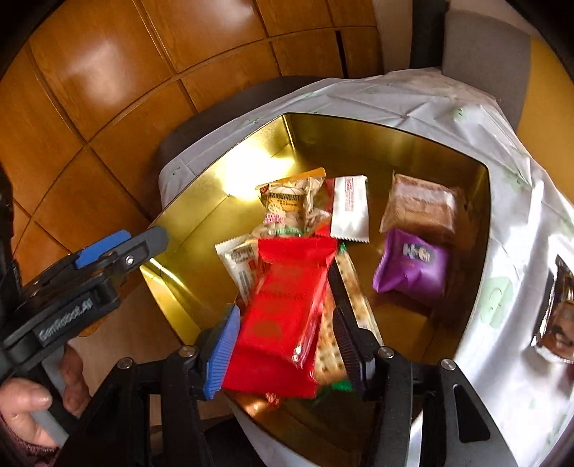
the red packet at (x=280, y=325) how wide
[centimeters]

That'd be about 4.2 centimetres.

